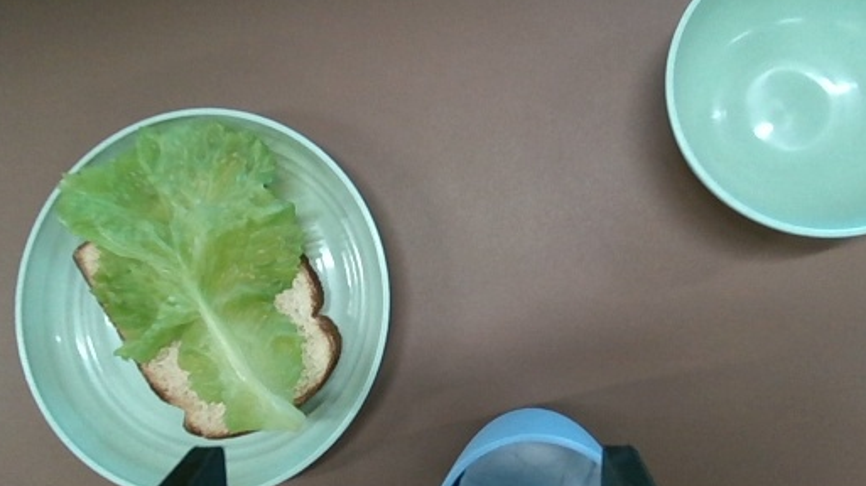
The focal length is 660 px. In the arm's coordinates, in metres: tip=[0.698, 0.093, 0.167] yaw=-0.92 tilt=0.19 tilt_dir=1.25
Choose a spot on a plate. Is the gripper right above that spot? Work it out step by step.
Plate: pixel (97, 400)
Where the gripper would land: (474, 356)
Offset right in the image ≈ -0.198 m
Offset up in the image ≈ -0.021 m
Image right, in the arm's axes = (cos(yaw), sin(yaw)) = (cos(-0.92), sin(-0.92)) = (0.606, -0.796)
Image up, in the arm's axes = (-sin(yaw), cos(yaw)) = (0.796, 0.606)
Move = offset right × image right + offset up × image up = -0.198 × (0.606, -0.796) + (-0.021) × (0.796, 0.606) = (-0.137, 0.145) m
Goal = tip + move = (0.698, 0.093) + (-0.137, 0.145) = (0.561, 0.238) m
Length of the move = √((-0.137)² + 0.145²) = 0.199 m
Lined up (within 0.02 m)? 0.199 ≥ 0.02, so no
